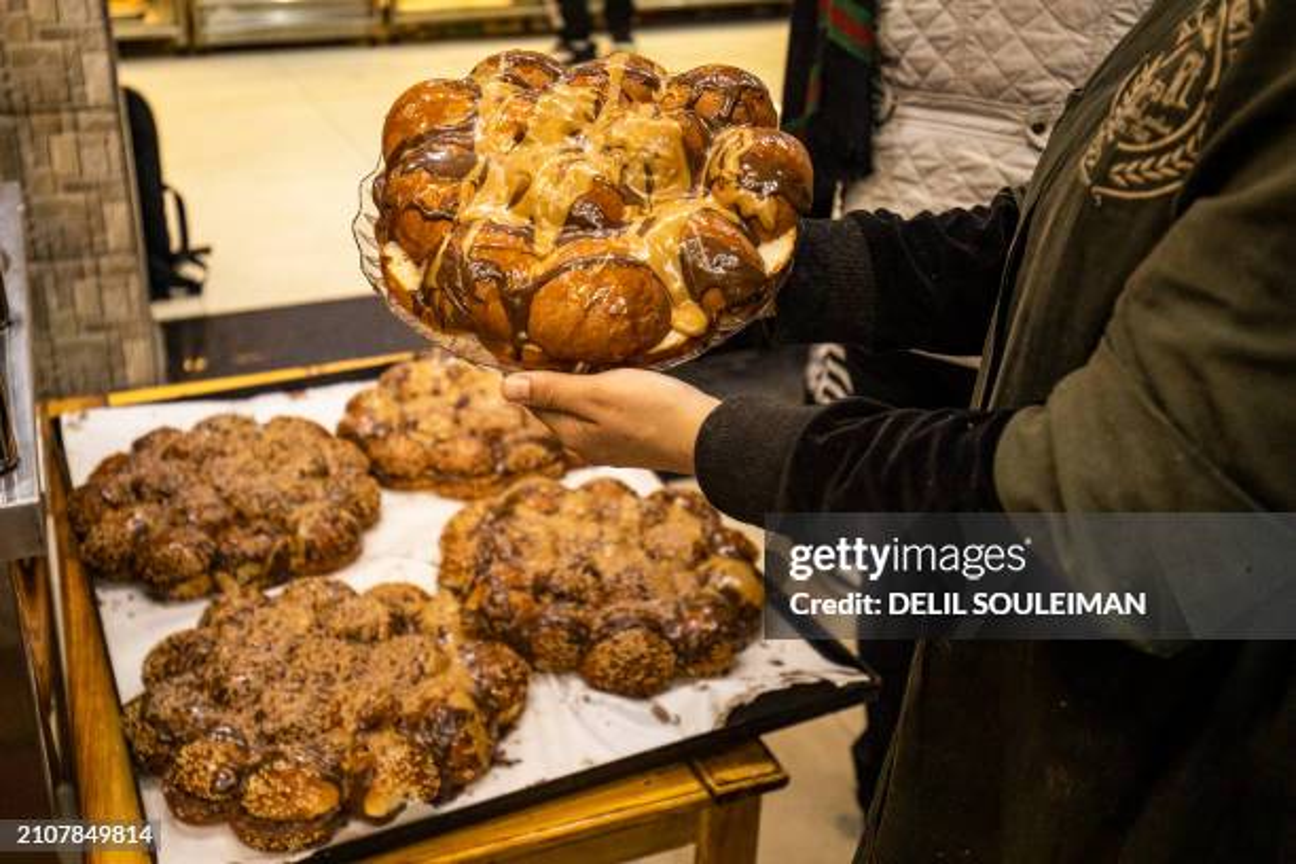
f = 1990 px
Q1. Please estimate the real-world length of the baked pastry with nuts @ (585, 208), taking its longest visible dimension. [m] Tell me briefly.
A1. Maybe 0.27 meters.

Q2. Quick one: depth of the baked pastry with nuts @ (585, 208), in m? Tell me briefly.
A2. Close to 1.23 meters.

